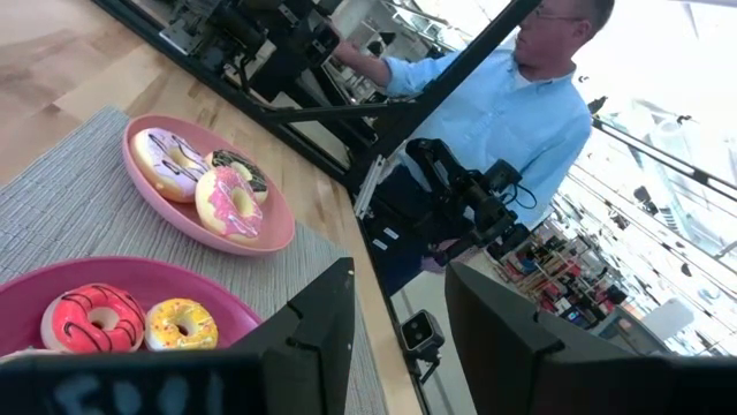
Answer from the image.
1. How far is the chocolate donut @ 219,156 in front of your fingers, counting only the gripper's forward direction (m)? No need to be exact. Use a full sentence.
The axial distance from the jaws to the chocolate donut @ 219,156 is 0.34m.
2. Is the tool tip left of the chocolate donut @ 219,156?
no
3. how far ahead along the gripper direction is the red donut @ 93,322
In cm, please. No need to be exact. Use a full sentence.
The fingertips would come level with the red donut @ 93,322 after a forward move of 8cm.
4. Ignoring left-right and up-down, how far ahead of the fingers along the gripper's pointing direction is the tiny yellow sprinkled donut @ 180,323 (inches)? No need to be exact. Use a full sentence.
The approach-axis offset between the TCP and the tiny yellow sprinkled donut @ 180,323 is 5in.
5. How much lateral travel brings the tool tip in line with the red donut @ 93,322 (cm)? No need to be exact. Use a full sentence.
The off-center distance of the red donut @ 93,322 from the gripper centerline is 17cm to the left.
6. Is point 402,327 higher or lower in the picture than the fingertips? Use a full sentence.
Point 402,327 is lower in the picture.
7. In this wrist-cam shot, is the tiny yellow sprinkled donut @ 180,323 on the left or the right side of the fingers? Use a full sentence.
To line up with the tiny yellow sprinkled donut @ 180,323, the gripper must shift left.
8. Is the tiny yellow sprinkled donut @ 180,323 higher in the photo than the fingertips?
No.
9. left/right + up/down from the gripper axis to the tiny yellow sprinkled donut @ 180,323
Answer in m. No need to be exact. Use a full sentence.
The alignment correction needed for the tiny yellow sprinkled donut @ 180,323 in the gripper's frame is 0.14m to the left and 0.10m down.
